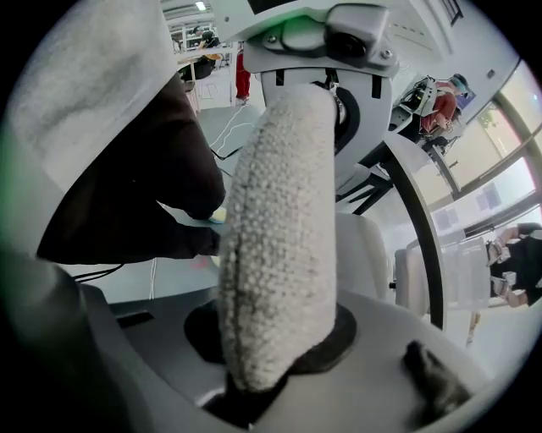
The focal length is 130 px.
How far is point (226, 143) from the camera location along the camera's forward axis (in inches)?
42.94

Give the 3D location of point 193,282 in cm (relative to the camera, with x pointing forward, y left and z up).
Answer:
(66.9, 49.8, -41.4)

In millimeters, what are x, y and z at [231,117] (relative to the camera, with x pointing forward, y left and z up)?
(1263, 499, 1175)

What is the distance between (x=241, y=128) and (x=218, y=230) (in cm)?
112.6

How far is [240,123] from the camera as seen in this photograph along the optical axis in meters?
1.238

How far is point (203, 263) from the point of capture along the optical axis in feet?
2.382

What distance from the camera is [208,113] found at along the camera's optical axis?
125.7 cm

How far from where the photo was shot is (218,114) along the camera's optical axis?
1264 millimetres

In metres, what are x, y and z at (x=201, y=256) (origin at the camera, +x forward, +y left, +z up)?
(0.735, 0.462, -0.257)

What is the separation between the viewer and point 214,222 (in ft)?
2.753

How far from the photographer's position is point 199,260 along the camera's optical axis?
2.389 ft

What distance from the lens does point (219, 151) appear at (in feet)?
3.404

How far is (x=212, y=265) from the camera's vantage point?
0.733m
